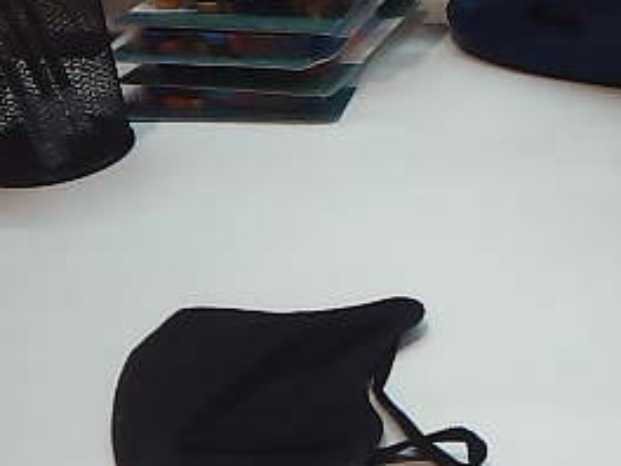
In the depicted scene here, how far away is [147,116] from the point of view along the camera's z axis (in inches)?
24.15

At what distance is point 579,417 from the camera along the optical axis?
0.340 m

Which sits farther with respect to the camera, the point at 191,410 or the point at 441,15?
the point at 441,15

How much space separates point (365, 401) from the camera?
1.180ft

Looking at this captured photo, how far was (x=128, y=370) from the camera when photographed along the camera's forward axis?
398 mm

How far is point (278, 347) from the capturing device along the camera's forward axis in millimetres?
394

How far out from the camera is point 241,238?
0.476 meters

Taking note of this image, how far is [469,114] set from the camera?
570mm

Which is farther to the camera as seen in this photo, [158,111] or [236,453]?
[158,111]

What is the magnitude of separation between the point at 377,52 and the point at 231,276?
0.872ft

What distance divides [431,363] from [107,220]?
7.69 inches

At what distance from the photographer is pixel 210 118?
1.976 ft

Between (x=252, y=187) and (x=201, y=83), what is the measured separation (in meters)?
0.116

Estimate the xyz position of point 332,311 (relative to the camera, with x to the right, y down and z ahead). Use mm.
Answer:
(8, 30, 410)

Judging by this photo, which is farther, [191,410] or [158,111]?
[158,111]

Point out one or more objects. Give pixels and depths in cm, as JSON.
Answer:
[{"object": "mask", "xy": [257, 415], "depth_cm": 36.2}]

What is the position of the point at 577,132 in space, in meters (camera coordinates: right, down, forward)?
(0.135, -0.051, 0.534)

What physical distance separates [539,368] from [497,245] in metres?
0.088
